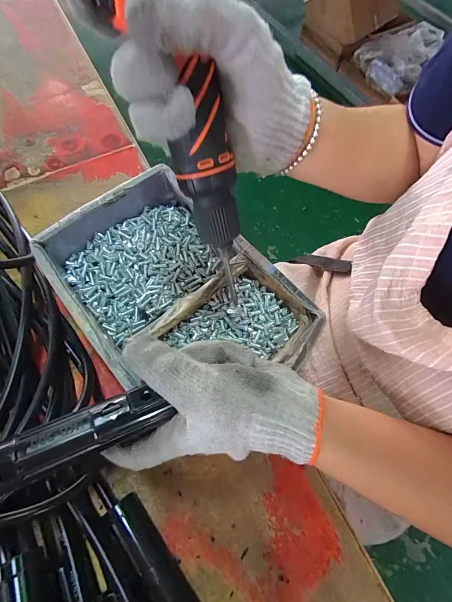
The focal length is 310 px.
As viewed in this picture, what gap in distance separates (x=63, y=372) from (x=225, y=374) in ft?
0.652

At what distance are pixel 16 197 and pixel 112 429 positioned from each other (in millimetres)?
365

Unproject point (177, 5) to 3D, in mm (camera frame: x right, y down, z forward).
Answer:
(-21, -130, 136)

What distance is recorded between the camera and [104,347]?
26.6cm

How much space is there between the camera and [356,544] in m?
0.262

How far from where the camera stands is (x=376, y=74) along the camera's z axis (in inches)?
56.67

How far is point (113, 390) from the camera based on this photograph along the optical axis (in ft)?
1.019

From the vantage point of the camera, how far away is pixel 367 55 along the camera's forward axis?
4.841ft

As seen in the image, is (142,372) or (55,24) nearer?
(142,372)

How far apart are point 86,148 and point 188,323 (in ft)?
1.077

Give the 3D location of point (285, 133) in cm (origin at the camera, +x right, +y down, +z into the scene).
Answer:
(3.9, -11.1, 20.7)

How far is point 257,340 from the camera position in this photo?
0.991 feet

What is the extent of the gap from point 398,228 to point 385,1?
194.9 centimetres

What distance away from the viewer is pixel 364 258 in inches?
12.07

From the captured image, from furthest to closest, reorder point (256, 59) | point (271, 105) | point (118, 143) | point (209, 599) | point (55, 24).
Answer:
point (55, 24), point (118, 143), point (209, 599), point (271, 105), point (256, 59)

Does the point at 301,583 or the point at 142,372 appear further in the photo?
the point at 301,583

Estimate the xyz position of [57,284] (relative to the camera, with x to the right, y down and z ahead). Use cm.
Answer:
(-15.6, -1.5, 28.7)

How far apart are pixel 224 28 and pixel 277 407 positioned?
20.6cm

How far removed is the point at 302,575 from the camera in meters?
0.251

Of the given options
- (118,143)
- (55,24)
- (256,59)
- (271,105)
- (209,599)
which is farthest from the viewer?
(55,24)

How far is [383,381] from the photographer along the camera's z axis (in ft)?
0.856

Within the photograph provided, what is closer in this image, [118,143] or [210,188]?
[210,188]

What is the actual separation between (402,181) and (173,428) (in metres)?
0.295
